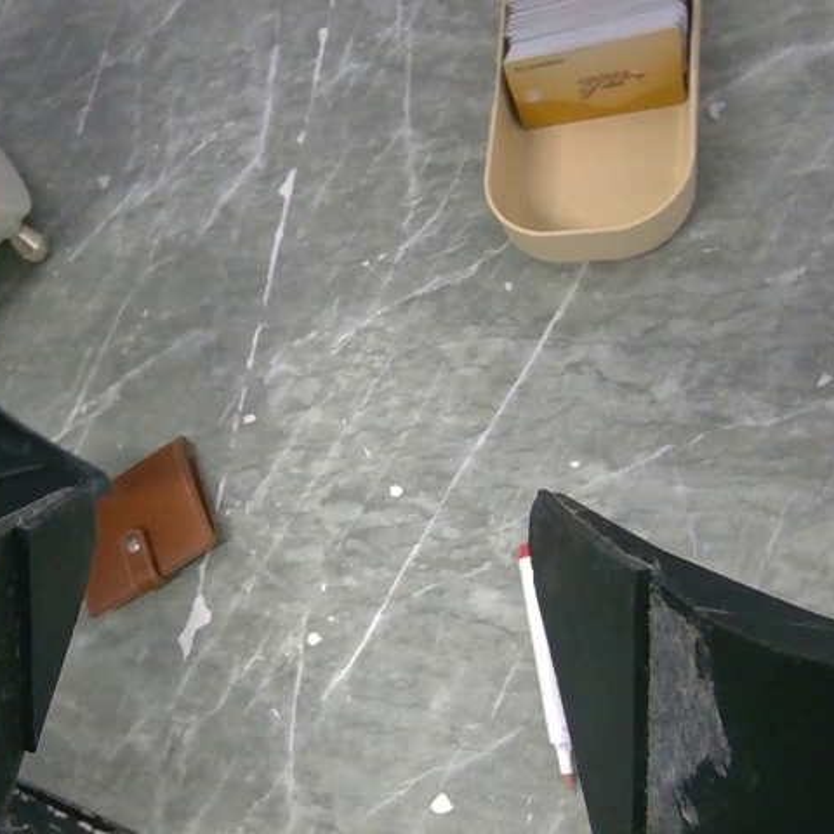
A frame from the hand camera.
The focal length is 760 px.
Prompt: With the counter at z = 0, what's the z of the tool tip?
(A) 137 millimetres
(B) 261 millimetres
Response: (B) 261 millimetres

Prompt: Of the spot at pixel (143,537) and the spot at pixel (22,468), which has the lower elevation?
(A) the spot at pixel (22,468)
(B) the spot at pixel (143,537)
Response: (B) the spot at pixel (143,537)

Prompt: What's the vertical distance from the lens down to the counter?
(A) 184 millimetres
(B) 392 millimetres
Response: (B) 392 millimetres

